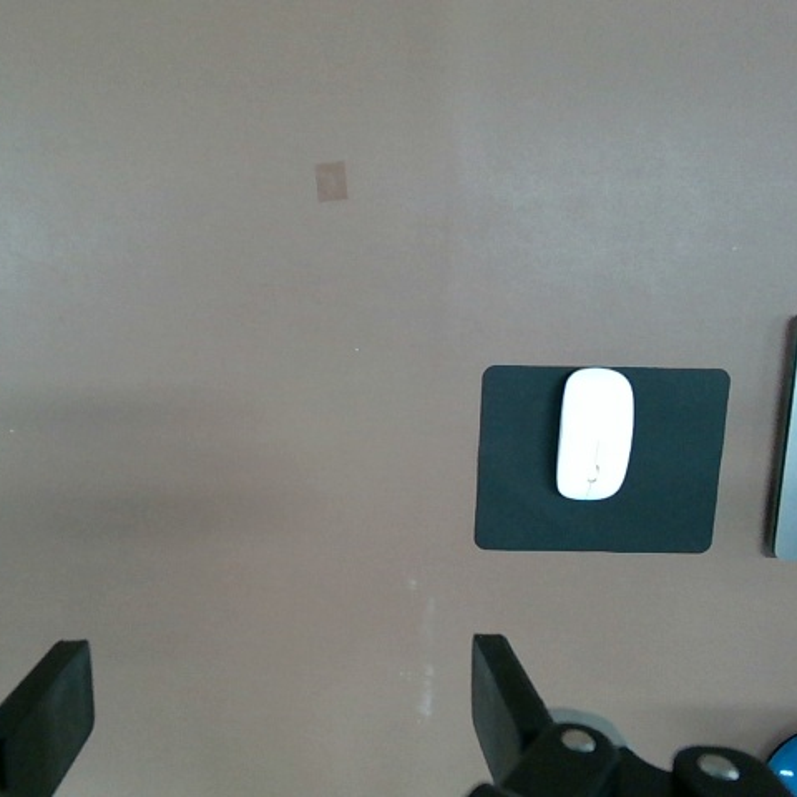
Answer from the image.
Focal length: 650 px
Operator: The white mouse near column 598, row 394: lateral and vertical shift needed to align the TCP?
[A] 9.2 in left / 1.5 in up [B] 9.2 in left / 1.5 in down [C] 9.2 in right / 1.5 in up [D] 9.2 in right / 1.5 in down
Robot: C
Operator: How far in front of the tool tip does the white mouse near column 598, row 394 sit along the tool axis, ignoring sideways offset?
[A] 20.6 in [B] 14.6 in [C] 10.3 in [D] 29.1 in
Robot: B
